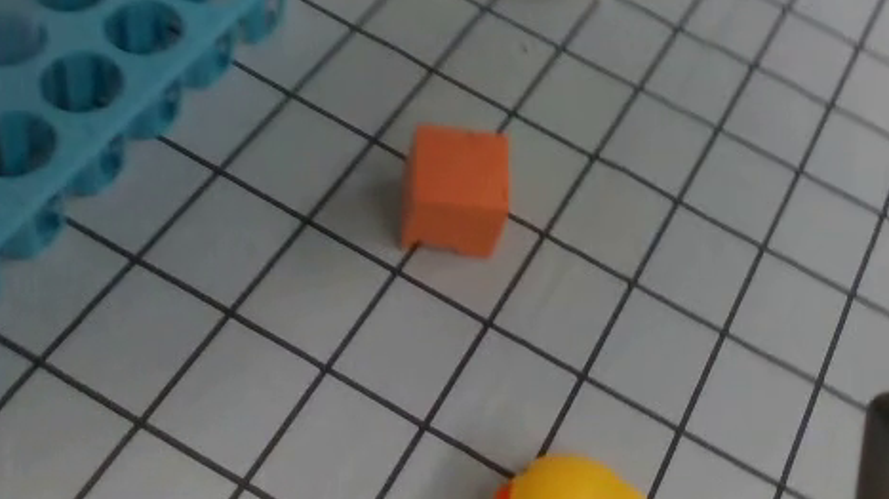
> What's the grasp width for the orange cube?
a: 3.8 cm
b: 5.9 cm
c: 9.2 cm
a
